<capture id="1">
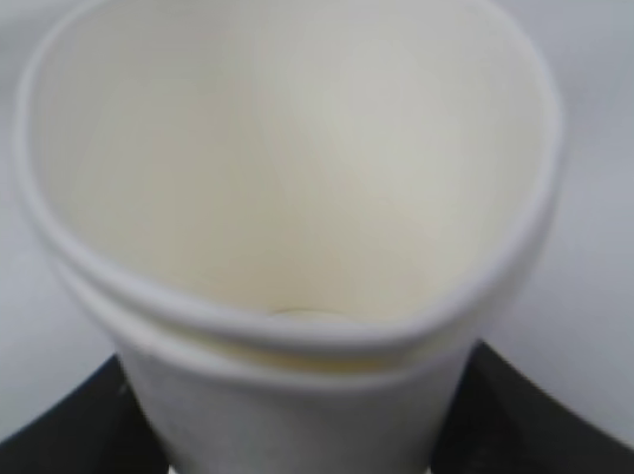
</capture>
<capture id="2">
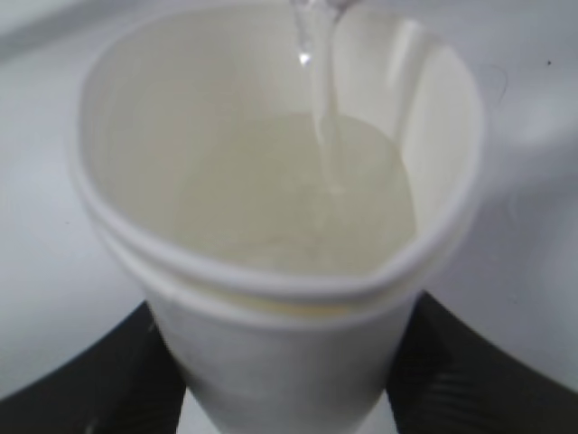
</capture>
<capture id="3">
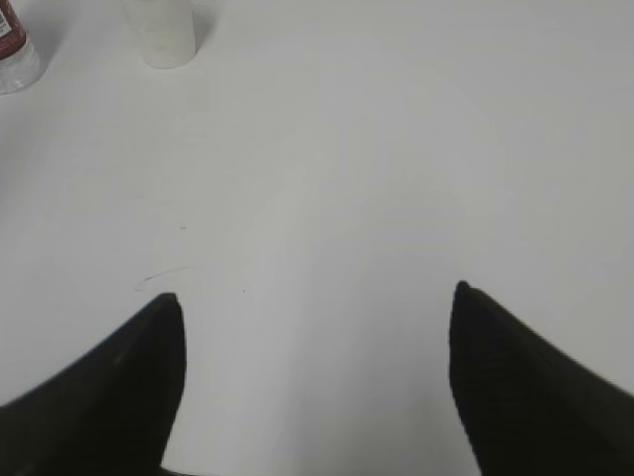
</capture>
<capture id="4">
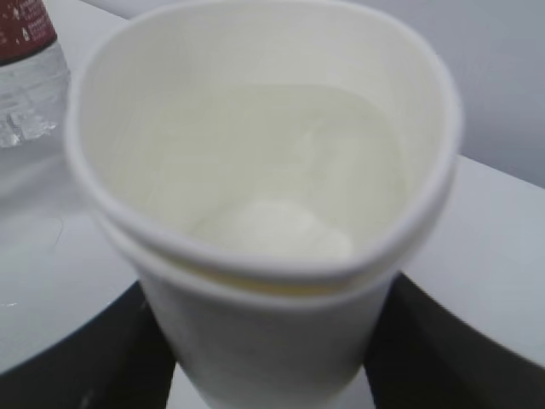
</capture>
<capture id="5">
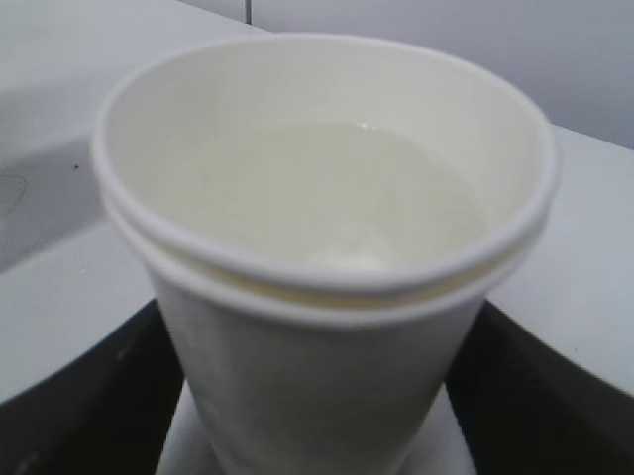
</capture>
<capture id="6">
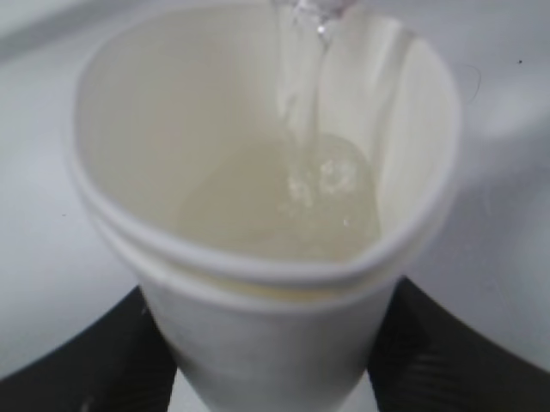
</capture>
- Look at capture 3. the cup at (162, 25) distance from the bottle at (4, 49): 129 millimetres
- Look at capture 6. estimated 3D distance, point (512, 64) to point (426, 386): 210 millimetres
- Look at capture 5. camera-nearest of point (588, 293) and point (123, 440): point (123, 440)
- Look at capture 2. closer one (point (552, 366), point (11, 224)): point (552, 366)
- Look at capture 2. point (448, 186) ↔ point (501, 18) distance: 129 millimetres
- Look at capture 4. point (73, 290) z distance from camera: 200 millimetres
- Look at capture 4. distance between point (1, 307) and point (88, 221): 60 millimetres
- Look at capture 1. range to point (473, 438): 91 millimetres
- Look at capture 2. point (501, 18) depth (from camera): 257 millimetres
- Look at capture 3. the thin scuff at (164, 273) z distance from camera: 360 millimetres
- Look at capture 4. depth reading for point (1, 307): 192 millimetres
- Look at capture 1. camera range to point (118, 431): 80 millimetres
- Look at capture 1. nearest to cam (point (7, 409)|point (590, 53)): point (7, 409)
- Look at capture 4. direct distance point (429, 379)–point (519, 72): 257 millimetres
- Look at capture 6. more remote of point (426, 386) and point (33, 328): point (33, 328)
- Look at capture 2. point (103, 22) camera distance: 363 millimetres
